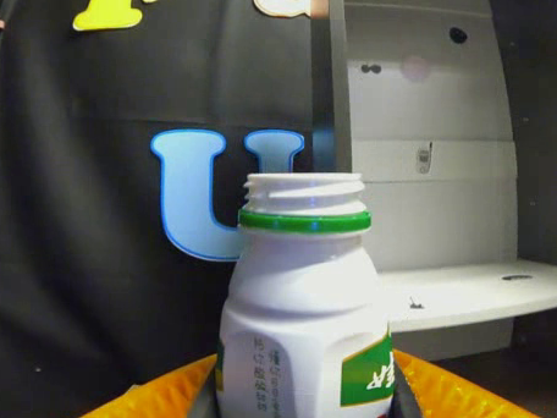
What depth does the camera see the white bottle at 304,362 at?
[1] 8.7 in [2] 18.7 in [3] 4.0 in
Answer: [3] 4.0 in
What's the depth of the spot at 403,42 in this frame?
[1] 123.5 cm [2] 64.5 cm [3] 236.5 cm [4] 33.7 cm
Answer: [2] 64.5 cm
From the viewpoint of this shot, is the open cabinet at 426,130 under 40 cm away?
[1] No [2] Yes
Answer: [1] No
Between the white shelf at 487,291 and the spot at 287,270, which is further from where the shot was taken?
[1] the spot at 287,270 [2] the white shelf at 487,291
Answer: [2] the white shelf at 487,291
